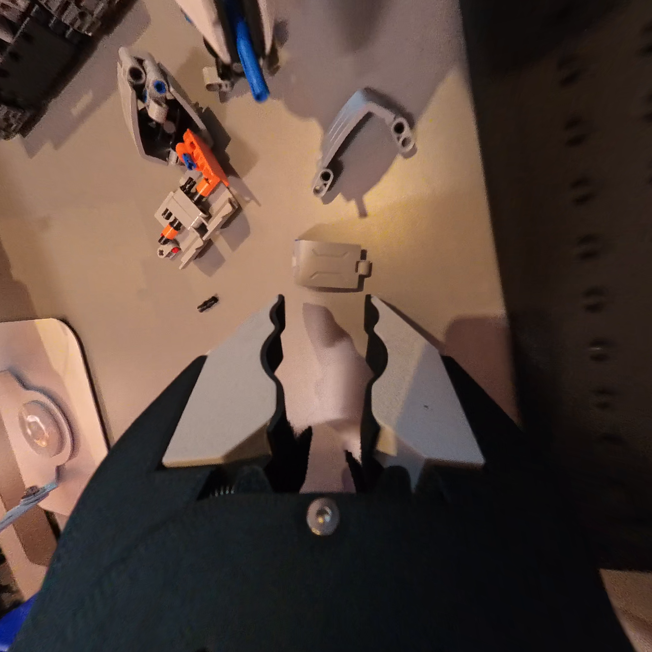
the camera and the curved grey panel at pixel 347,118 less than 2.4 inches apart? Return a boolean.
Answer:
False
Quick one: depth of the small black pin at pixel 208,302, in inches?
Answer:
Roughly 8 inches from the viewpoint.
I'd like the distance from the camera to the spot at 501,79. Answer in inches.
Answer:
It's about 4 inches away.
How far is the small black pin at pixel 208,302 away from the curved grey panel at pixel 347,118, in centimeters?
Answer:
Straight line: 14 centimeters.
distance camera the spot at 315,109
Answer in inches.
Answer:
Approximately 6 inches.
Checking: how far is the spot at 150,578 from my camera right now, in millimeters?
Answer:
42 millimeters.
